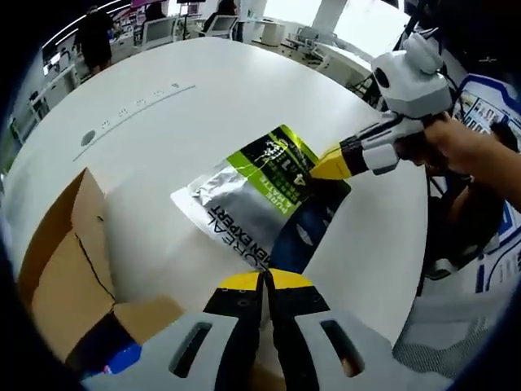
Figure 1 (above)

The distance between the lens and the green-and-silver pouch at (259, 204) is 137 mm.
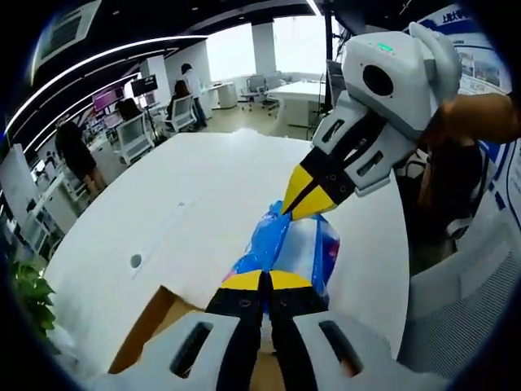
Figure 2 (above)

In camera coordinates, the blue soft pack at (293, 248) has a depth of 135 mm.
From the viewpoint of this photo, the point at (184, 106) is 2342 mm away.
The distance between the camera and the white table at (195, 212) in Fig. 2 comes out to 433 mm.
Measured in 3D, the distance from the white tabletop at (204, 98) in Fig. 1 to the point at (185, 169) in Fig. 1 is 165 mm.
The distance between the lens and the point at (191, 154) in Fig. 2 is 704 mm.
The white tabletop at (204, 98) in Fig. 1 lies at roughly 264 mm from the camera.
